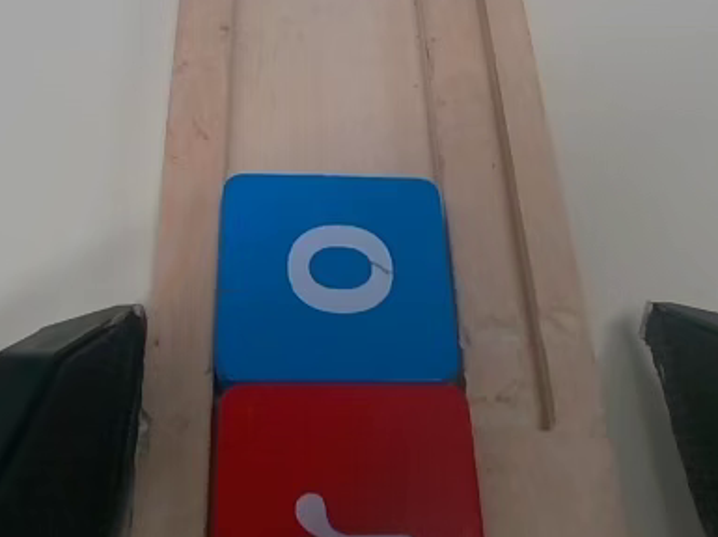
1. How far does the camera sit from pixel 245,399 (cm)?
~9.0 centimetres
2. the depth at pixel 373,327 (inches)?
~3.8 inches
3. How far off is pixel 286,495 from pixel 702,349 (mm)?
~51 millimetres
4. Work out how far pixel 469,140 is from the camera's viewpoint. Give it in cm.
~11.7 centimetres
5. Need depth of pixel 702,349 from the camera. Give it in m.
~0.087 metres
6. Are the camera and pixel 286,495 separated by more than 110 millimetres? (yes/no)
no
